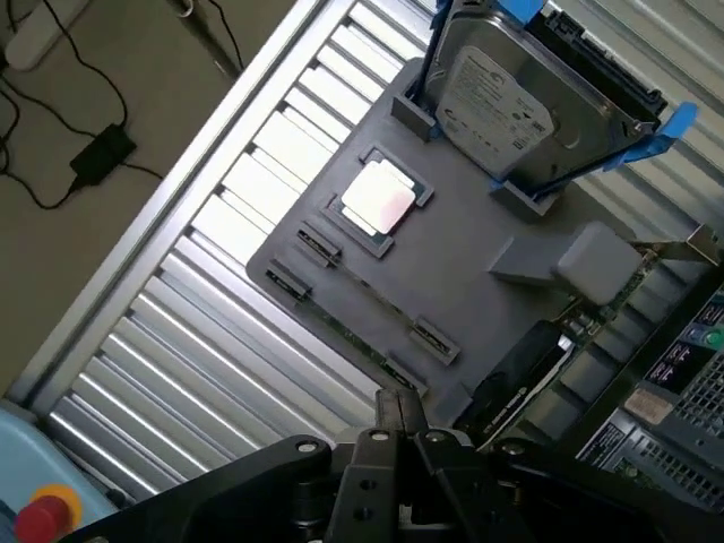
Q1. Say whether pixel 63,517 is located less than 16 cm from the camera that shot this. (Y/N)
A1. N

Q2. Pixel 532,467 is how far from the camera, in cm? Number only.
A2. 9.6

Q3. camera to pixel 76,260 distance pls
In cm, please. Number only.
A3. 121.1

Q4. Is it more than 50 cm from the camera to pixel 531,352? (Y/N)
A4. N

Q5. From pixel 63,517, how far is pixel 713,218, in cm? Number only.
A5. 51.4

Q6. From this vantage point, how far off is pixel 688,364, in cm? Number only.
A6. 29.0

